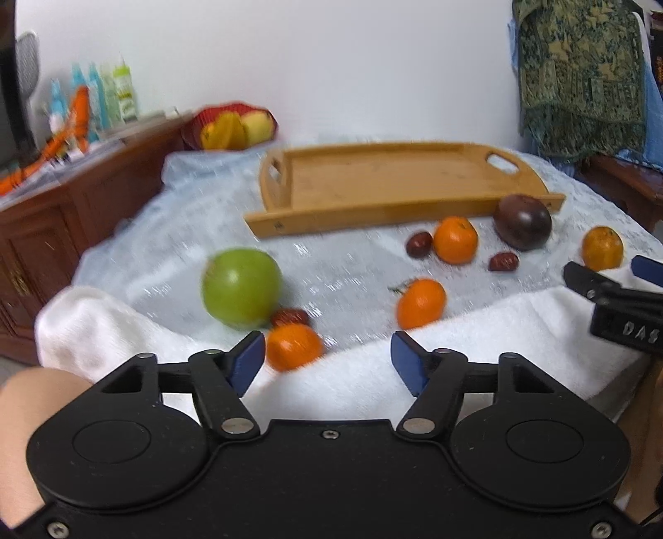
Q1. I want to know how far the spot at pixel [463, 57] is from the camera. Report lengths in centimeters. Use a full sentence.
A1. Measured from the camera, the spot at pixel [463, 57] is 65.6 centimeters away.

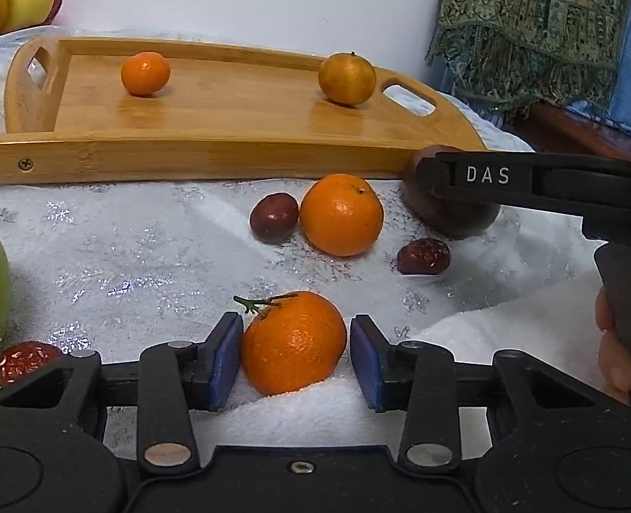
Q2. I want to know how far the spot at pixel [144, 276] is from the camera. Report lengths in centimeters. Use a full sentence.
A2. Measured from the camera, the spot at pixel [144, 276] is 17.8 centimeters away.

